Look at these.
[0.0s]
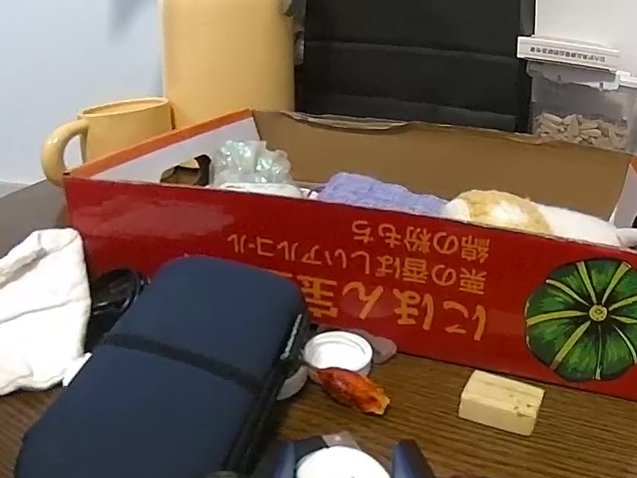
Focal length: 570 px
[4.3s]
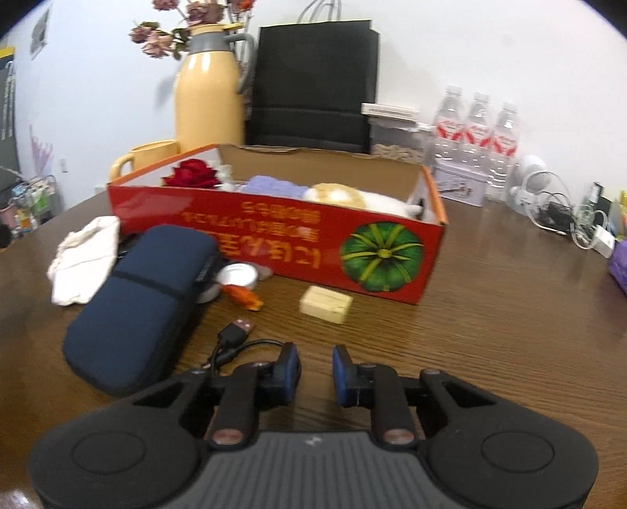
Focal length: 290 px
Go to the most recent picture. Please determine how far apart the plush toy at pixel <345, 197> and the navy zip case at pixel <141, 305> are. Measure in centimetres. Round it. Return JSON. {"result_cm": 19}
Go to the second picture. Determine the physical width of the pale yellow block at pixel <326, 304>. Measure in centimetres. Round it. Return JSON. {"result_cm": 2}
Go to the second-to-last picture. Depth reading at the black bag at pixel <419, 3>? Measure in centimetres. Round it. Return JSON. {"result_cm": 55}
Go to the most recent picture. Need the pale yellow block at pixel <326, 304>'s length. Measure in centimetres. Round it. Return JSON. {"result_cm": 3}
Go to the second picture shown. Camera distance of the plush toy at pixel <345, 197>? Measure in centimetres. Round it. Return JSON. {"result_cm": 25}
